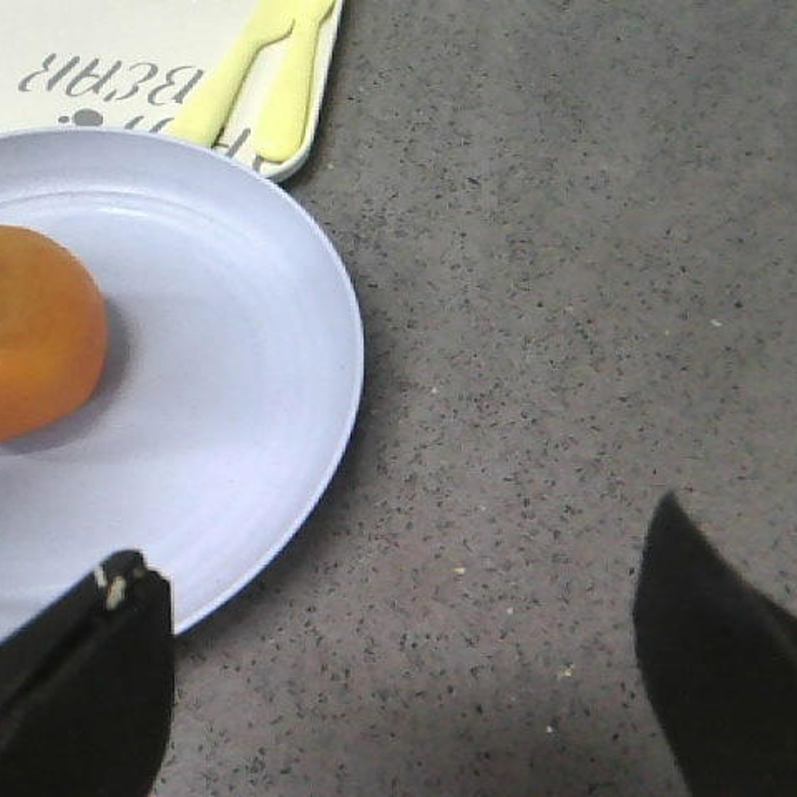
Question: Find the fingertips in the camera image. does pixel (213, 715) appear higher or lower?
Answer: Pixel (213, 715) is lower in the camera image.

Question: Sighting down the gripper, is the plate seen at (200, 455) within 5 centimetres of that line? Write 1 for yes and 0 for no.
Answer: 0

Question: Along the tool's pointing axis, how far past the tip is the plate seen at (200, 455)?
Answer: About 16.5 centimetres along the axis.

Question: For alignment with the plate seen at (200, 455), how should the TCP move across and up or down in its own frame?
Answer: The gripper should go 6.9 centimetres left and 5.7 centimetres down.

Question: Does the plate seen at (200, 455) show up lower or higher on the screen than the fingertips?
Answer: The plate seen at (200, 455) is higher in the photo.

